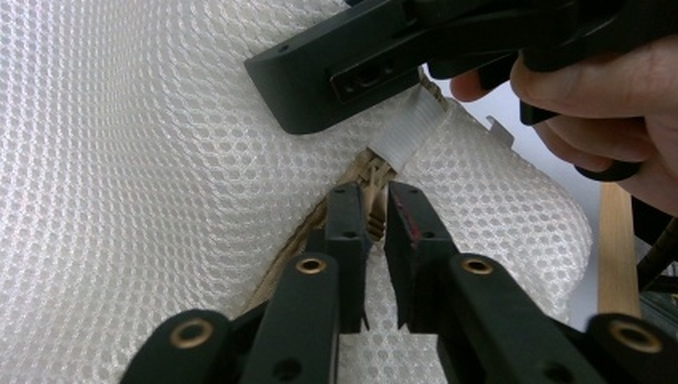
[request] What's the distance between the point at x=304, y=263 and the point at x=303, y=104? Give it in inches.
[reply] 1.7 in
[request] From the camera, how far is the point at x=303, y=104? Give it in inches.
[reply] 3.5 in
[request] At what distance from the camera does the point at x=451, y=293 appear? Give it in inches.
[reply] 2.4 in
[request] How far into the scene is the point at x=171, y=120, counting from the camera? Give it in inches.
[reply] 4.1 in
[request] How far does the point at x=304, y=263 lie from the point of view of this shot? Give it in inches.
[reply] 2.5 in
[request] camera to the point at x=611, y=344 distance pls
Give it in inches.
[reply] 1.9 in
